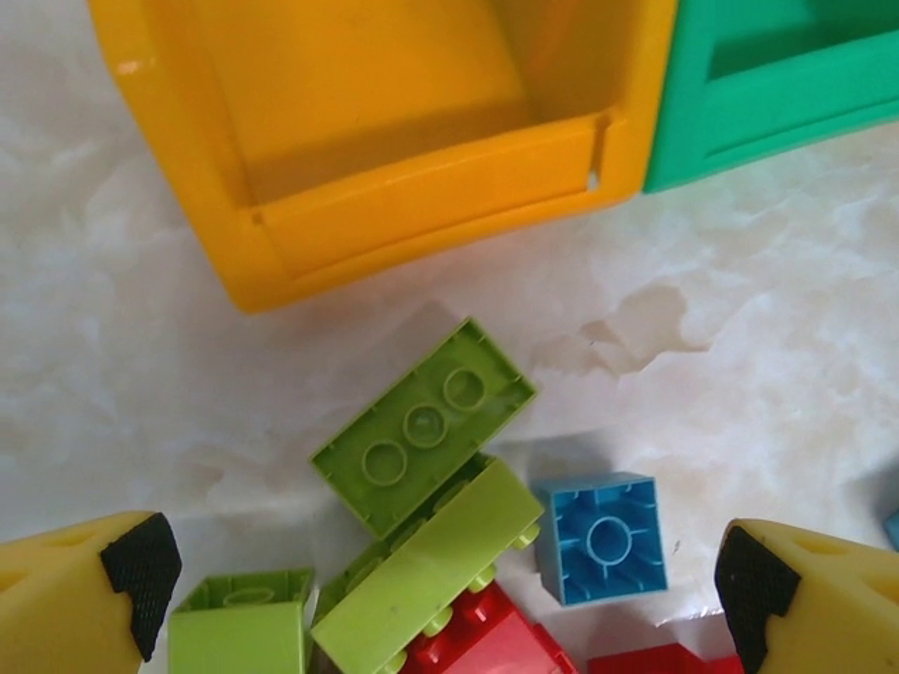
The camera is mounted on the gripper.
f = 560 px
<question>lateral delta fingertips to the square blue lego
Round it.</question>
<answer>2 in to the right</answer>
<question>How far must I push the gripper forward so the fingertips line up with the square blue lego? Round it.</question>
<answer>2 in</answer>
